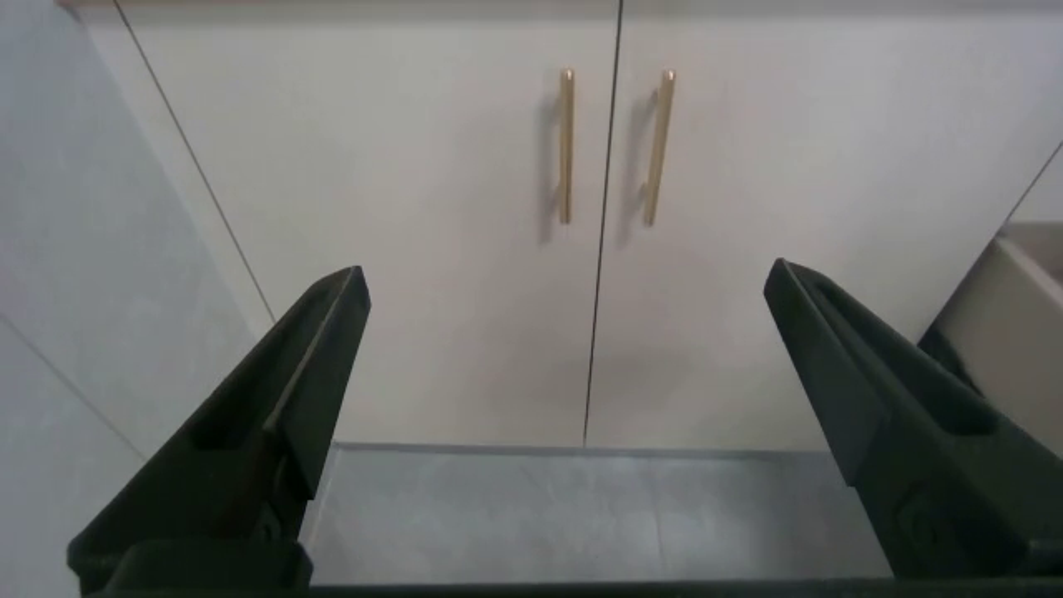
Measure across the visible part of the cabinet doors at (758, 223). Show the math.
Physical span ≈ 36.8 cm
Edges: (607, 222), (1001, 226)
Span in the image = √((1001 − 607)² + (226 − 222)²) = 394 px
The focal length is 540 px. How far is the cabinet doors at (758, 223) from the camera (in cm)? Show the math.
Distance from the camera = focal length × physical span / span in the image = 540 × 36.8 / 394 = 50.4 cm
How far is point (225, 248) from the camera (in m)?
0.536
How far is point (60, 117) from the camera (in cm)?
38.1
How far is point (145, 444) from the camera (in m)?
0.488
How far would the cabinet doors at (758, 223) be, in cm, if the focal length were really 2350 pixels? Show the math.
Distance from the camera = focal length × physical span / span in the image = 2350 × 36.8 / 394 = 219.5 cm
